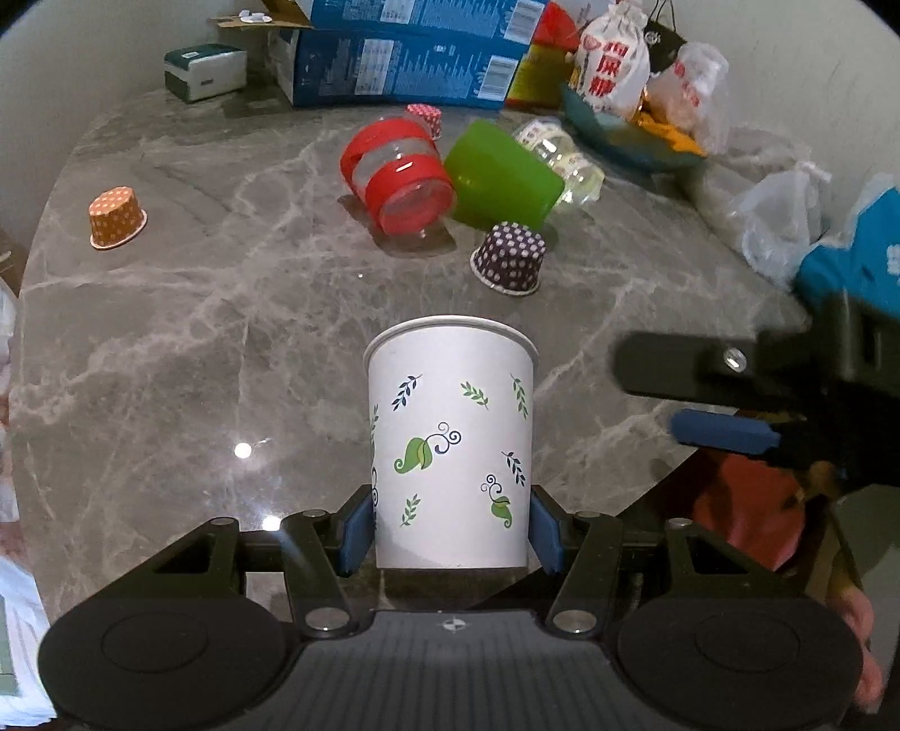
Which is the more faraway one, the white paper cup @ (451, 382) or the green cup @ (498, 179)? green cup
How wide is the white paper cup @ (451, 382), so I know how far to open the claw? Measure in mm. Roughly is fine. 52
Check the length of the white paper cup @ (451, 382). Measure in mm. Roughly is fine. 78
